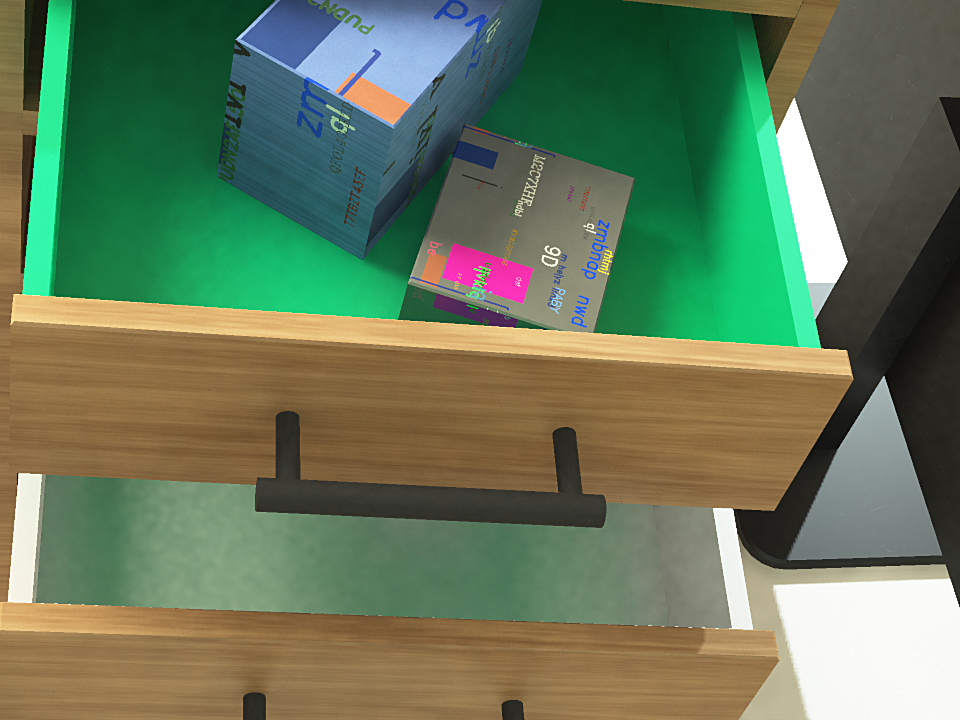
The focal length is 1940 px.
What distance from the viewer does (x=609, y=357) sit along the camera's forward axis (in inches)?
24.47

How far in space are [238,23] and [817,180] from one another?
2.314 feet

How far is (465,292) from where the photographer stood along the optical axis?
0.698 meters

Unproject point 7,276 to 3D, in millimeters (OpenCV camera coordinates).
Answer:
(-201, -36, 827)

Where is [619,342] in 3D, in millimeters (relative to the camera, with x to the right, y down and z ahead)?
(45, -6, 626)

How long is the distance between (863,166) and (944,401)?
0.179 meters

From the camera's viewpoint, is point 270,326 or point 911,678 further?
point 911,678

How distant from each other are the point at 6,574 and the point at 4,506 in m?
0.069

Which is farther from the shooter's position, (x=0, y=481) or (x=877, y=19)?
(x=877, y=19)

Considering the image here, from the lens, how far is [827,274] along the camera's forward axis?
1356 millimetres

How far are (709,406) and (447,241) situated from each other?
0.124 m

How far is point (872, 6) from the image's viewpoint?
120.5cm

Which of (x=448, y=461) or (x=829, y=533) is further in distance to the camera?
(x=829, y=533)

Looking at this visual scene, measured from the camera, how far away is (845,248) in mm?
1244

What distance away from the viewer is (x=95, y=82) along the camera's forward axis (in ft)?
2.487

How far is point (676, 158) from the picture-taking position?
0.797 meters

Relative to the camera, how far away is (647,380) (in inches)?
24.81
